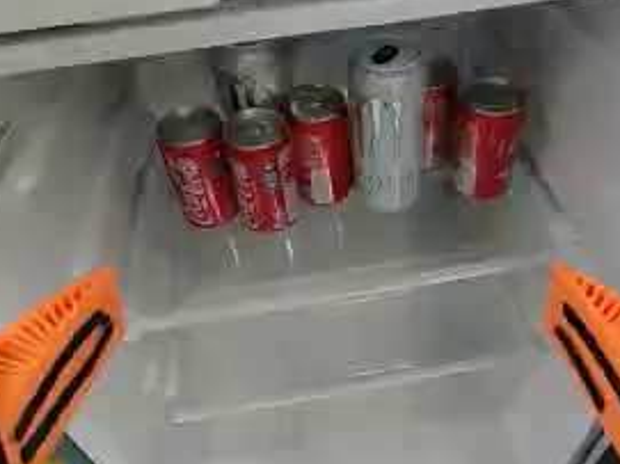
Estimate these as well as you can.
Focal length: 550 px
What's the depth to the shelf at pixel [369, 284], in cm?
46.8 cm, roughly.

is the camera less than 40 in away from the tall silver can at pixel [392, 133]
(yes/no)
Yes.

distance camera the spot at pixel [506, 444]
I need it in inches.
About 28.1 in.

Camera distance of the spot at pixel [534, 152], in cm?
Its depth is about 51.6 cm.

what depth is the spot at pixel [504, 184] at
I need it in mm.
Maybe 486 mm.

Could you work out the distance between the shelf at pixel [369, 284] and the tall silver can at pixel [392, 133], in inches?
Looks like 5.1 in.

